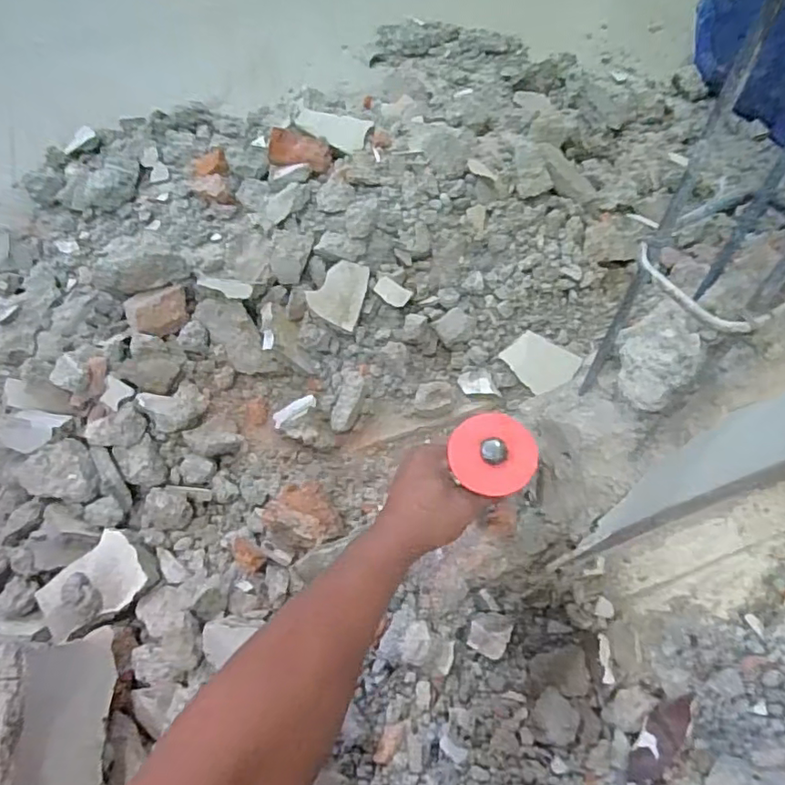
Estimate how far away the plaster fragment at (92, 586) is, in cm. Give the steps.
Edges: (47, 628), (136, 548)
Physical size ≈ 14.1 cm
Size in pixels = √((136 - 47)² + (628 - 548)²) = 120 px
Focal length ≈ 580 px
Depth = focal length · physical size / size in pixels = 580 · 14.1 / 120 = 68.2 cm
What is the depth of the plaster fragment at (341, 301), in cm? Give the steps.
Edges: (351, 262), (332, 325)
Physical size ≈ 9.7 cm
Size in pixels = √((351 - 332)² + (325 - 262)²) = 66 px
Depth = focal length · physical size / size in pixels = 580 · 9.7 / 66 = 85.2 cm
